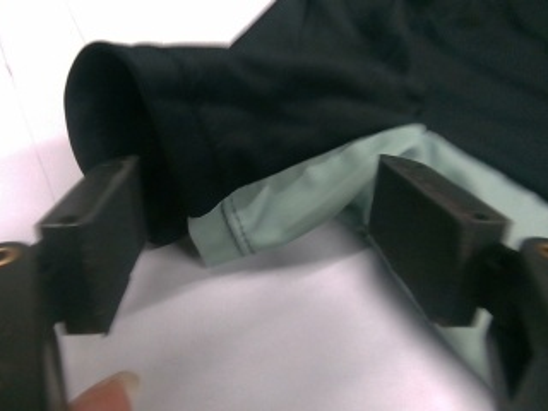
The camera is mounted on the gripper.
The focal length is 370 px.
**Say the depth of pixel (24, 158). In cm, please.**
11.6 cm or so.

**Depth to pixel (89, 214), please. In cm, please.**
Close to 6.5 cm.

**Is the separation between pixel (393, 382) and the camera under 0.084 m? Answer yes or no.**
no

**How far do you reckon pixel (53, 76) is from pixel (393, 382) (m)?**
Looks like 0.160 m.

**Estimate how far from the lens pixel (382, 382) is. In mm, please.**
112 mm.

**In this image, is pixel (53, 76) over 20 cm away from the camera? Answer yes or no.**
no

